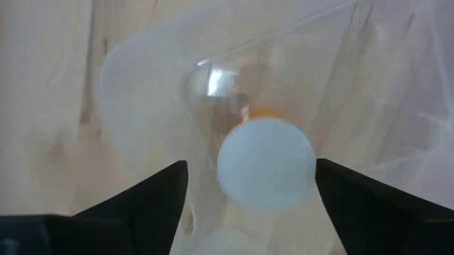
The separation between the fingertips and the white cap at [266, 166] measures 0.018 m.
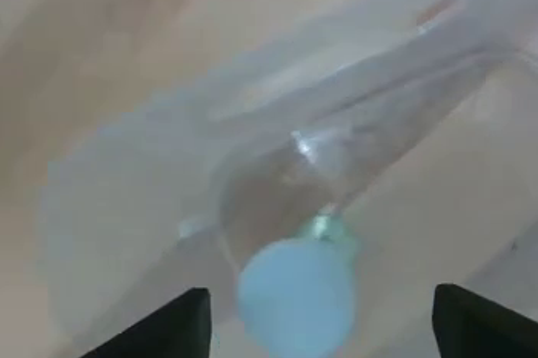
The separation between the fingertips and the pale round cap at [297, 304] measures 0.007 m.
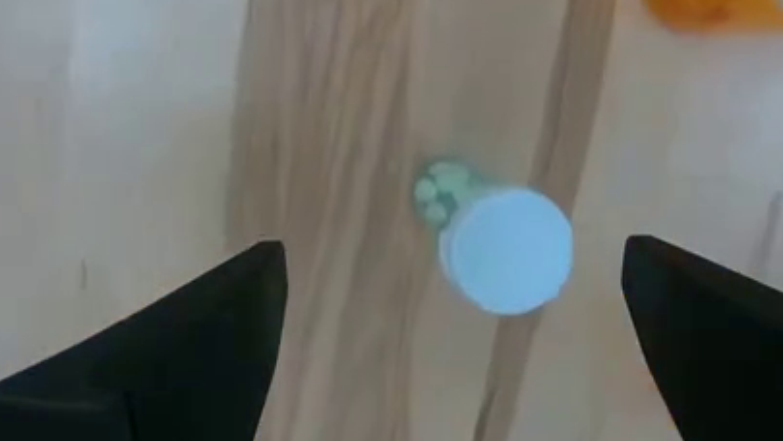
The separation between the fingertips and the small greenish bottle at [505, 248] measures 0.018 m.
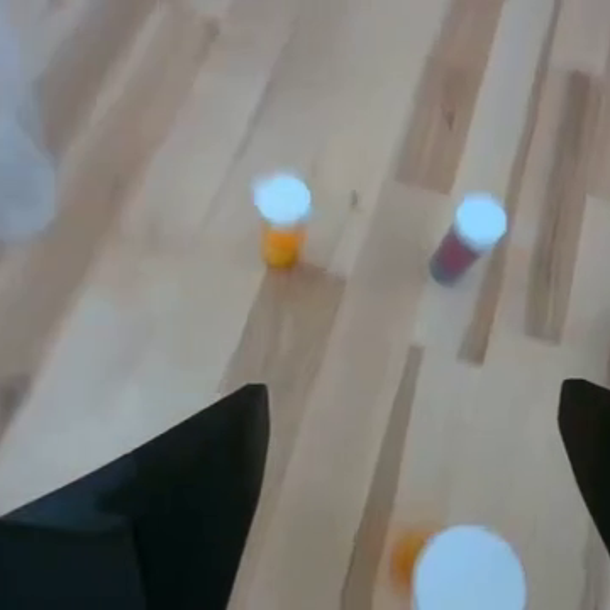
The separation between the fingertips and the white cap at [466, 568] measures 0.146 m.
